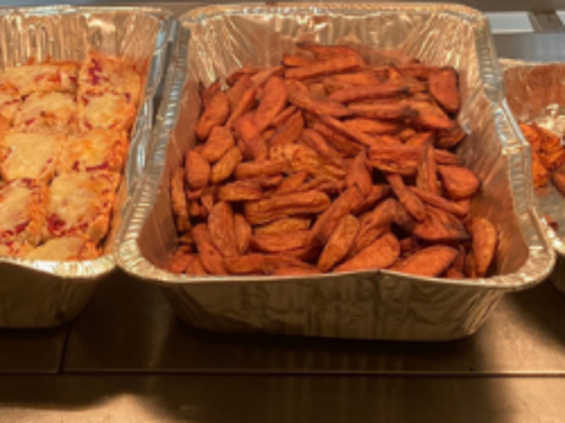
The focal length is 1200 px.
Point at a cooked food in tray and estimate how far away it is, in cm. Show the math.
Location: (331, 173)
Opposite edges: (172, 175), (473, 173)
Size in pixels = √((473 − 172)² + (175 − 173)²) = 301 px
Actual size ≈ 25.8 cm
Distance = focal length × actual size / size in pixels = 1200 × 25.8 / 301 = 102.9 cm
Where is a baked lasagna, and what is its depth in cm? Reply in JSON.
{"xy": [3, 163], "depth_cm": 112.9}
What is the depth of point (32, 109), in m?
1.203
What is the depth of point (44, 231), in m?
1.035
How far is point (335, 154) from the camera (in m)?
1.054
